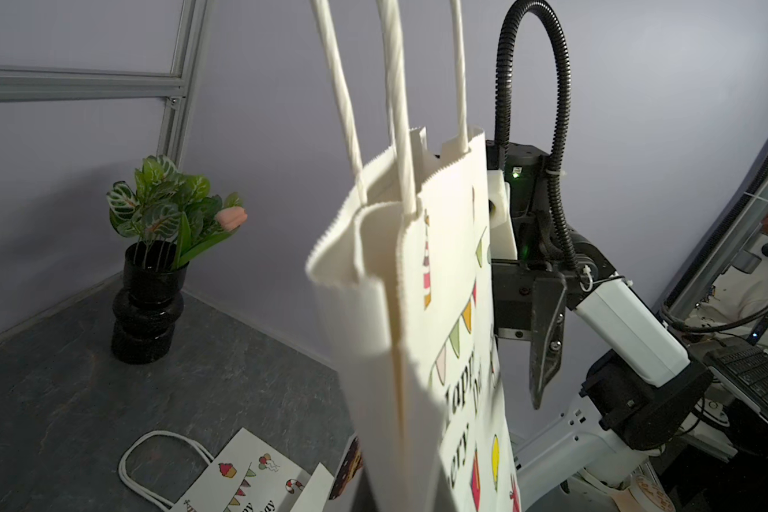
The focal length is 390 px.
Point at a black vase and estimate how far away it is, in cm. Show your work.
Position in the image: (149, 298)
Opposite edges: (134, 364), (163, 241)
Size in pixels = sqrt((163 - 134)**2 + (364 - 241)**2) = 126 px
Physical size ~ 20.2 cm
Depth = focal length * physical size / size in pixels = 390 * 20.2 / 126 = 62.5 cm
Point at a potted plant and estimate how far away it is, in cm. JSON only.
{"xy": [176, 221], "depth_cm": 61.8}
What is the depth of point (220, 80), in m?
0.762
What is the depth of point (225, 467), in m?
0.572
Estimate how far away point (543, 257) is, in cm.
34.1
